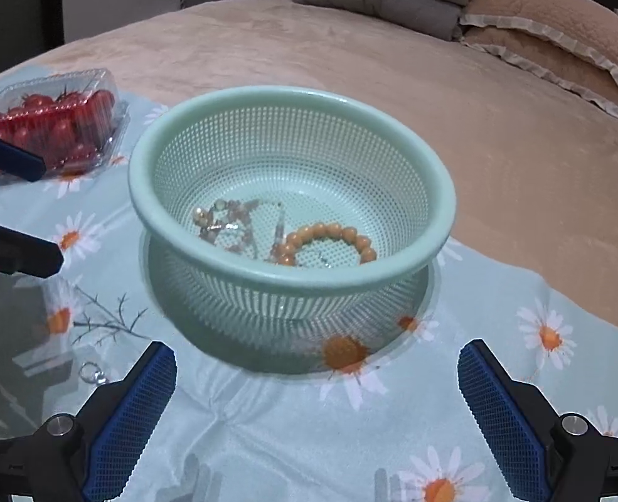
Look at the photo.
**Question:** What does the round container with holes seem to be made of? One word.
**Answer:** Plastic

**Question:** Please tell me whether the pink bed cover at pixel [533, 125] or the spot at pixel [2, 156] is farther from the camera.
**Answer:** the pink bed cover at pixel [533, 125]

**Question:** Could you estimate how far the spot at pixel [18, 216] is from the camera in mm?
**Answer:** 269mm

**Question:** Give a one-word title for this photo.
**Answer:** Bracelets

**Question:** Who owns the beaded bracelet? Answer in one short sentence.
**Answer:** The photo can't show who owns it.

